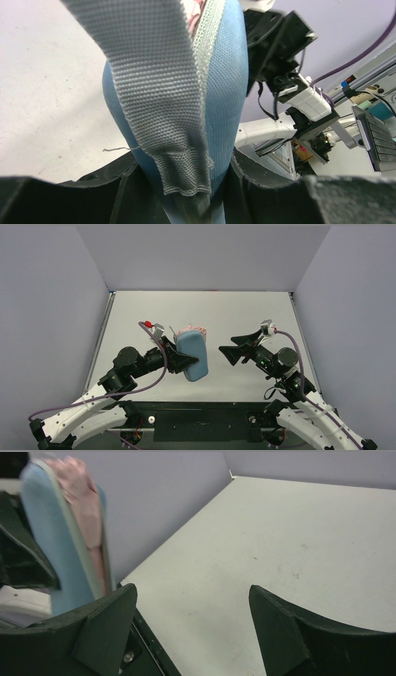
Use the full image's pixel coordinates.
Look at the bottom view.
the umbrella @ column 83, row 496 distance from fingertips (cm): 10.8
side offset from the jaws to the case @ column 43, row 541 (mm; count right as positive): -126
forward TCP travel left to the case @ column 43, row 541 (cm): 4.2
